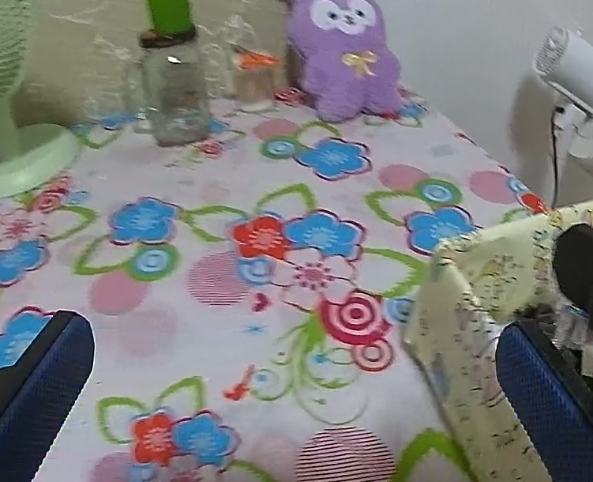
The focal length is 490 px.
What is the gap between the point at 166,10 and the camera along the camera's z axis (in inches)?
19.65

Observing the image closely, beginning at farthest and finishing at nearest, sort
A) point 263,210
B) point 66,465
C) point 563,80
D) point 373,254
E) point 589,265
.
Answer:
1. point 563,80
2. point 263,210
3. point 373,254
4. point 66,465
5. point 589,265

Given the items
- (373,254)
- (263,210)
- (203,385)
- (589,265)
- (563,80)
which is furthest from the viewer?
(563,80)

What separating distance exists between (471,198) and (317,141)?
0.674 ft

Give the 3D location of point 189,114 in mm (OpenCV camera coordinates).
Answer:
(-131, -153, 572)

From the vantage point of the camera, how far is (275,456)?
0.276m

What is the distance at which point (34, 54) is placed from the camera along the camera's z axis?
59.5cm

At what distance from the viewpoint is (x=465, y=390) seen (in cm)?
24.1

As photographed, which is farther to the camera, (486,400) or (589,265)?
(486,400)

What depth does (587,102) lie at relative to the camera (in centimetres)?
69.7

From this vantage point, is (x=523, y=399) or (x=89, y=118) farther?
(x=89, y=118)

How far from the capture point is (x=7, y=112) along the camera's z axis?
0.526 meters

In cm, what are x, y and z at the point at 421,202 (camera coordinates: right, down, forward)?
(12.4, -3.6, 47.2)

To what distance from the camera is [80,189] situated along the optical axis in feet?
1.716

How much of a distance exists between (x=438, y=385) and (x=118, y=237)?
323mm

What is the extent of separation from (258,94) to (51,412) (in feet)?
1.998

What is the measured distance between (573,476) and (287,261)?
34.6cm

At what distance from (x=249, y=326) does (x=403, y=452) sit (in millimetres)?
148

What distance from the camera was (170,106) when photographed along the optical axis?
1.835 ft

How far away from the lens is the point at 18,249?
439 millimetres

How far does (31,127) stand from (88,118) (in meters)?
0.093

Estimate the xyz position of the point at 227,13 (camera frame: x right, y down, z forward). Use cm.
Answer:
(-10.1, -32.5, 64.3)

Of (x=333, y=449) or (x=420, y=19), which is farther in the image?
(x=420, y=19)
